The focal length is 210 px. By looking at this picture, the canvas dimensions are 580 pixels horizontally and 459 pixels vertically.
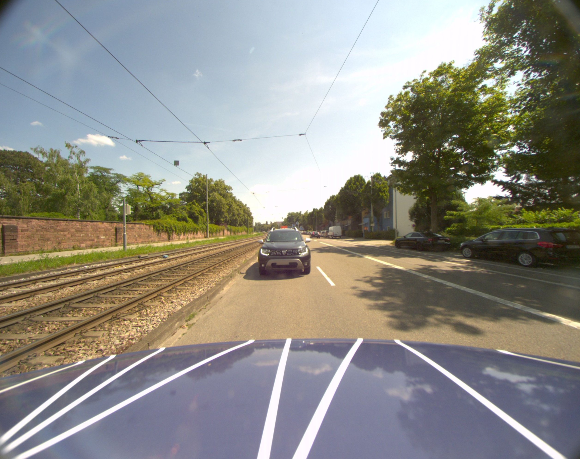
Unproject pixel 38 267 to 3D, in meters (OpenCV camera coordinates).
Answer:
(-9.40, 1.41, 7.83)

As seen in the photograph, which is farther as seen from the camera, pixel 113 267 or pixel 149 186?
pixel 149 186

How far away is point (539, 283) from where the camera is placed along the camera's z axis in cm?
653

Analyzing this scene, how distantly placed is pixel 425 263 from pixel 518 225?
1514cm

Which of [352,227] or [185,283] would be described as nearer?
[185,283]

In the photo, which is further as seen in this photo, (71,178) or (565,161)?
(71,178)

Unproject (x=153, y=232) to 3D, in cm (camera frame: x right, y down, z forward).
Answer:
(-1465, 31, 2267)

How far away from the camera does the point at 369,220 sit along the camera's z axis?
3988 cm

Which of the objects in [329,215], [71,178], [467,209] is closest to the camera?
[467,209]

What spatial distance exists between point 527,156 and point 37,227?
25.4m

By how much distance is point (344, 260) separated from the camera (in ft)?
36.0

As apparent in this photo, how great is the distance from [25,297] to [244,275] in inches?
231

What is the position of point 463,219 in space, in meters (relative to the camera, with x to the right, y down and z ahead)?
(16.45, -0.97, 20.01)

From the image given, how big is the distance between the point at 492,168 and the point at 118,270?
23.8 m

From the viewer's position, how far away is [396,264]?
9.64 meters

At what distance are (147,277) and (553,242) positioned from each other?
15434mm

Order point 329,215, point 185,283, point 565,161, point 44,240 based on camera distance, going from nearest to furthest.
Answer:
point 185,283 < point 565,161 < point 44,240 < point 329,215

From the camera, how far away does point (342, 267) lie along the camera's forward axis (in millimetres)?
8942

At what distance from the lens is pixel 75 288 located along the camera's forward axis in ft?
20.2

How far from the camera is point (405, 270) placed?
794 centimetres

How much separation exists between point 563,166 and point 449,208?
15417mm

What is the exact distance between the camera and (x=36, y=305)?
485 cm

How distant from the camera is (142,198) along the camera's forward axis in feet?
141
